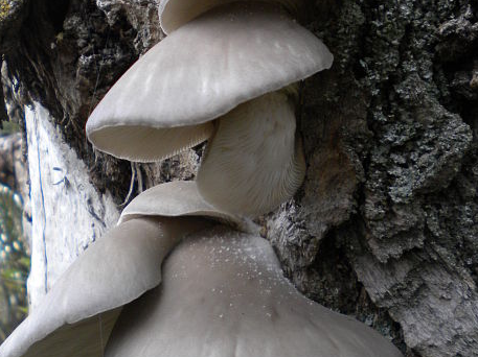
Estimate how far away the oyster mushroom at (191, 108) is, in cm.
25.9
